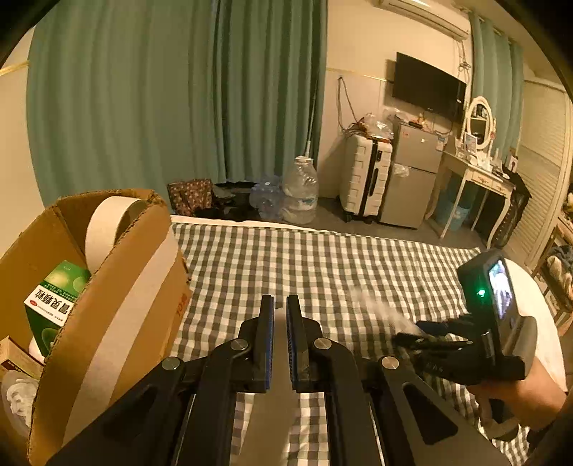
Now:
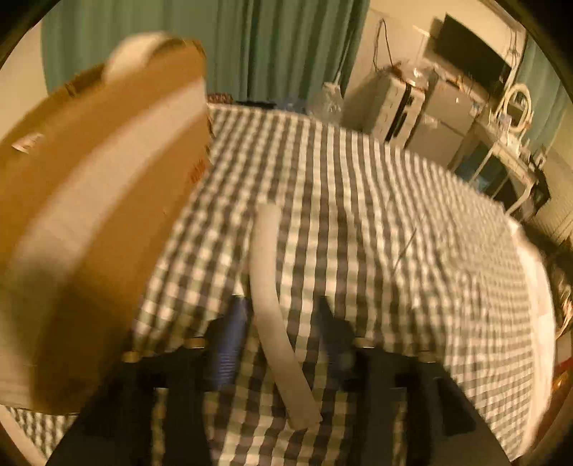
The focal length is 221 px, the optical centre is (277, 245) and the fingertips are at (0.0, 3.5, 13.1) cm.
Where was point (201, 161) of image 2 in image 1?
[183, 295]
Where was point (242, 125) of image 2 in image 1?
[216, 244]
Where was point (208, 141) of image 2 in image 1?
[187, 275]
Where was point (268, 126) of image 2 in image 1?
[239, 243]
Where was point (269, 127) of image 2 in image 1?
[240, 243]
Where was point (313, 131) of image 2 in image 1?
[281, 240]
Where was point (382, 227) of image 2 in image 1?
[350, 330]
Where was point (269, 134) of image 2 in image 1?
[241, 252]
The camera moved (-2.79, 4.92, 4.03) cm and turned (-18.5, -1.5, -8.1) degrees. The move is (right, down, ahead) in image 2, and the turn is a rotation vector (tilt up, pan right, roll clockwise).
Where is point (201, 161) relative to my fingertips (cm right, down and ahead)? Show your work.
Match in image 1: (183, 295)
Lens distortion: too large to triangulate
Depth ~ 19.9 cm
Right of the camera ~ -7.6 cm
Down from the camera ~ -8.4 cm
Offset = (right, down, depth) - fingertips = (-7.6, -8.4, 19.9) - (0.0, 3.5, 13.1) = (-7.6, -11.9, 6.8) cm
Would closing now pinch that exact spot? no
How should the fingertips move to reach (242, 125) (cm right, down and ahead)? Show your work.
Match in image 1: (216, 244)
Lens distortion: too large to triangulate
Depth ~ 27.2 cm
Right of the camera ~ -4.9 cm
Down from the camera ~ -16.7 cm
Offset = (right, down, depth) - fingertips = (-4.9, -16.7, 27.2) - (0.0, 3.5, 13.1) = (-4.9, -20.2, 14.1) cm
Would closing now pinch that exact spot? no
